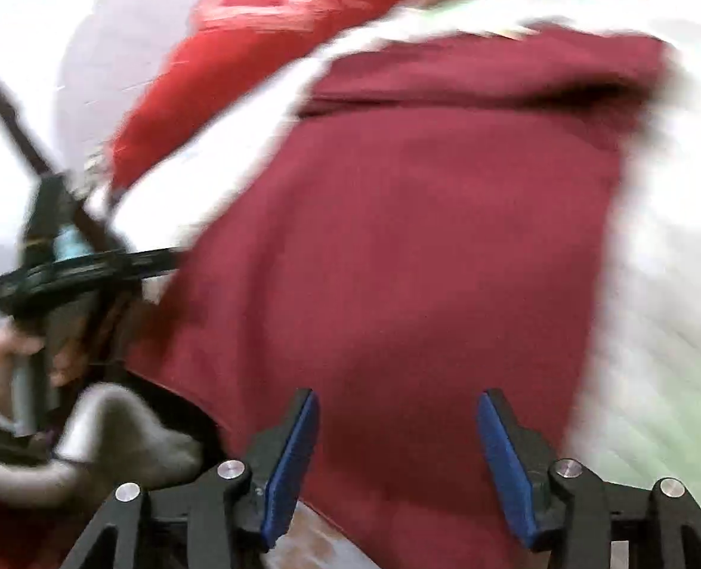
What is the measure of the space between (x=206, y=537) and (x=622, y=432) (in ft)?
0.426

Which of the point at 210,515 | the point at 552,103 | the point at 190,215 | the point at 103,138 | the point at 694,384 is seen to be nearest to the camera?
the point at 210,515

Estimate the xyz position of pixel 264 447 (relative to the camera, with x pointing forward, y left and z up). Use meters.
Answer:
(0.086, 0.023, -0.041)

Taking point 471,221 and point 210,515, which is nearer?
point 210,515

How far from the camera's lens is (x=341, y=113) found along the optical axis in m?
0.327

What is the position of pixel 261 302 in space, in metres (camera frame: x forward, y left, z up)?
(0.209, 0.052, -0.010)

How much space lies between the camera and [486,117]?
0.219m

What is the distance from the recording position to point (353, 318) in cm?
16.9

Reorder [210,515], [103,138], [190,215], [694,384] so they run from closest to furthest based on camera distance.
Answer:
[210,515]
[694,384]
[190,215]
[103,138]

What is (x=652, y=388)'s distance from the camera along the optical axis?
96mm

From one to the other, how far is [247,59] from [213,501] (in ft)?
2.320

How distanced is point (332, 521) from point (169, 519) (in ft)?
0.310

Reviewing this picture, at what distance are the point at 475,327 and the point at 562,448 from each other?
0.060m

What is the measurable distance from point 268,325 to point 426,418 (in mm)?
103

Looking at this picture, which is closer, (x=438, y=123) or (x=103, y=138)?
(x=438, y=123)

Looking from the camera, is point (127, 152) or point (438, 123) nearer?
point (438, 123)

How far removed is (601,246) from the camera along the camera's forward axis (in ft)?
0.441

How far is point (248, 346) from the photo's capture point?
19.7 cm

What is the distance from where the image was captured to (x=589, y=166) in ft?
0.524

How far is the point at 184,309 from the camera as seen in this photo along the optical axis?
0.820ft

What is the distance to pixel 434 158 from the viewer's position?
0.691 ft

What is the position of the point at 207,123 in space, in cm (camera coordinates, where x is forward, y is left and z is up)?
(61.2, 27.4, 30.3)

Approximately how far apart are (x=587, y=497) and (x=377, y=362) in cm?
10.3
